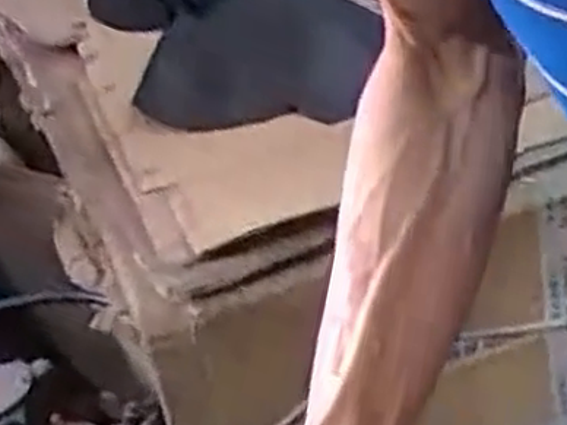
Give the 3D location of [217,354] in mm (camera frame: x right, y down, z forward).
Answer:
(-60, 129, 915)

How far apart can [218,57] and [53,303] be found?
555 millimetres

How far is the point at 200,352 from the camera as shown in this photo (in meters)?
0.90

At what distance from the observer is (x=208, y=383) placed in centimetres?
90.0

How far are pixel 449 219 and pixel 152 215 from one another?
505 millimetres

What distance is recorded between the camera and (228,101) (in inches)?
42.69

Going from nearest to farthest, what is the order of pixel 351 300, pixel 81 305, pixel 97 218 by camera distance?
pixel 351 300 < pixel 97 218 < pixel 81 305

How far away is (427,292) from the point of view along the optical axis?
1.483 feet

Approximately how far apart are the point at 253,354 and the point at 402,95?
50.9 centimetres

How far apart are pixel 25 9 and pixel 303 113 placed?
445 mm

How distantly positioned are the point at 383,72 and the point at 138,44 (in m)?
0.76

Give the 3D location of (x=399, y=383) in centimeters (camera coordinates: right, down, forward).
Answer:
(5.2, 7.6, 43.8)

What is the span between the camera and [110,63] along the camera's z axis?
118.9cm

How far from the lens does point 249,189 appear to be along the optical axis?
1.01m

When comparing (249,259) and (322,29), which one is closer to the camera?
(249,259)

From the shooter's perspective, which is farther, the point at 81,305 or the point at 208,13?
the point at 81,305

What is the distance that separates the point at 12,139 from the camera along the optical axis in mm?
1469

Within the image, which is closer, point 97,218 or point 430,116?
point 430,116

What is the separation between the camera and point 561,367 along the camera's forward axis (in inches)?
38.99

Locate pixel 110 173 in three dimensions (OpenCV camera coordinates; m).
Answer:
(-0.171, -0.039, 1.012)

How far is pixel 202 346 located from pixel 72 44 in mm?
511

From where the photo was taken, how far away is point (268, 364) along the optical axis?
37.46 inches

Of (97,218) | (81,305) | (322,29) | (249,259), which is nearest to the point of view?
(249,259)
